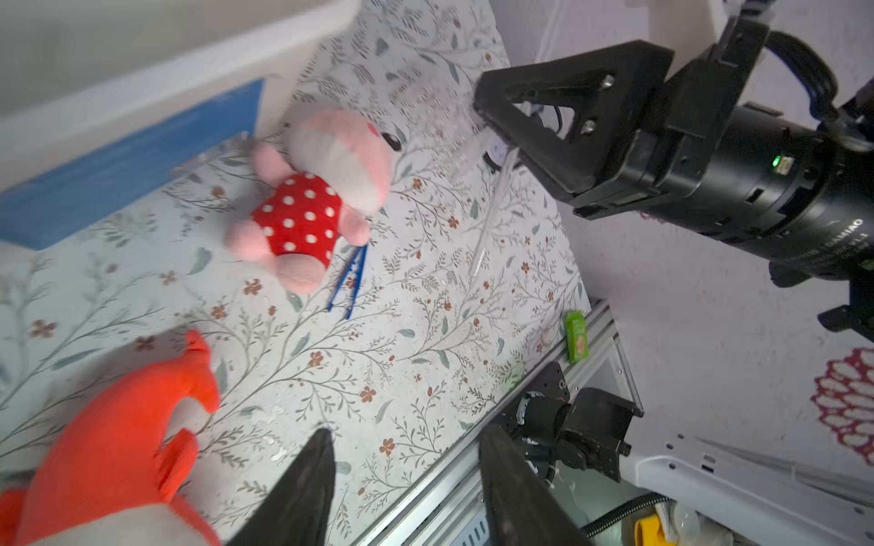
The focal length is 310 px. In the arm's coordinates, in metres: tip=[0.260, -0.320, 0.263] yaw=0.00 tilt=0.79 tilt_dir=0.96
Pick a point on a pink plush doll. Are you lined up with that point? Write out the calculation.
Pink plush doll: at (320, 203)
Spot straight below the gripper: (281, 361)
Error right in the picture ≈ 0.017 m
Error up in the picture ≈ 0.140 m
Picture right, in the arm's axes = (cos(yaw), sin(yaw)) = (cos(0.00), sin(0.00)) = (1.000, 0.000)
Picture up, in the arm's axes = (-sin(yaw), cos(yaw)) = (0.000, 1.000)
Move = error right × picture right + error up × picture up = 0.017 × (1.000, 0.000) + 0.140 × (0.000, 1.000) = (0.017, 0.140) m
Target = tip + move = (0.260, -0.320) + (0.017, 0.140) = (0.277, -0.180) m
Distance to move = √(0.017² + 0.140²) = 0.141 m
Lined up (within 0.02 m)? 0.141 ≥ 0.02, so no
